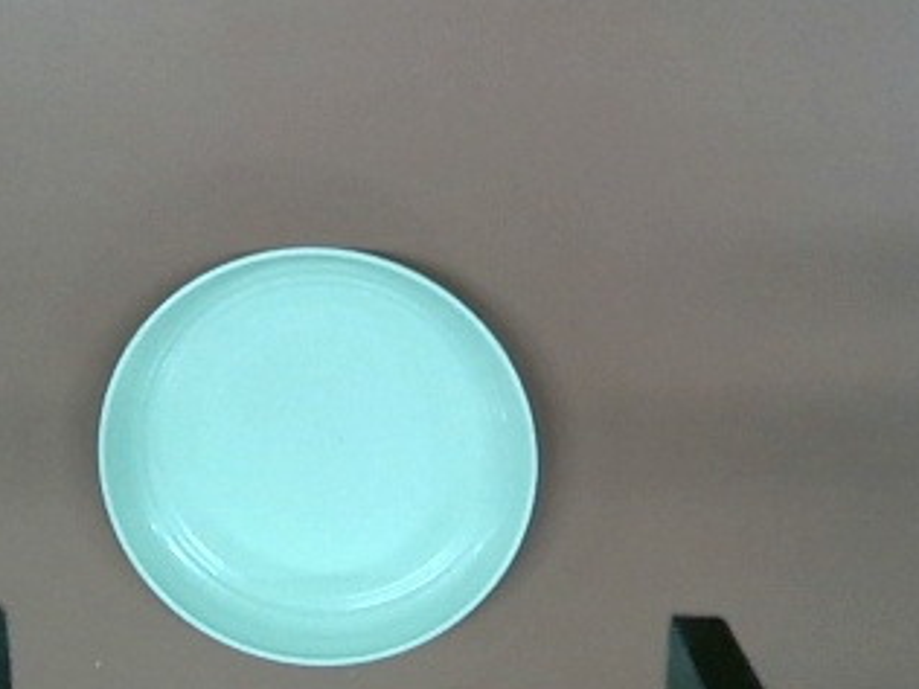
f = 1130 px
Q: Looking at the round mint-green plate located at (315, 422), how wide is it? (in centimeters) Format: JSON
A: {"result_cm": 20}
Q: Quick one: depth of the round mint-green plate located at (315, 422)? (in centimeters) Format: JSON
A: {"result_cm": 52}
